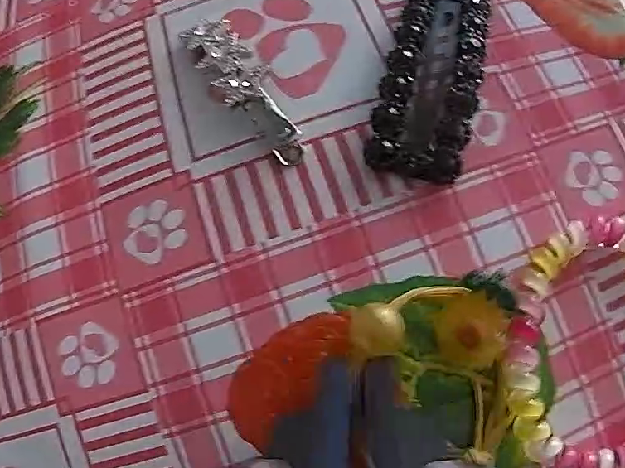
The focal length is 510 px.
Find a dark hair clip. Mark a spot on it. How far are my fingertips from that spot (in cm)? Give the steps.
Where the fingertips would meet: at (358, 374), depth ≈ 13.1 cm
Dark hair clip: at (434, 61), depth ≈ 14.4 cm
Ahead = object depth − fingertip depth = 14.4 − 13.1 = 1.3 cm
Right of the fingertips ≈ 2.3 cm
Down from the fingertips ≈ -8.8 cm
Straight-line distance = √(ahead² + right² + down²) = √(1.3² + 2.3² + (-8.8)²) = 9.2 cm
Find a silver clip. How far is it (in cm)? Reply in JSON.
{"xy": [236, 72], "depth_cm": 14.3}
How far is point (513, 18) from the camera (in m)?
0.159
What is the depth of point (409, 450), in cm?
8.6
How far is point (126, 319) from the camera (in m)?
0.132
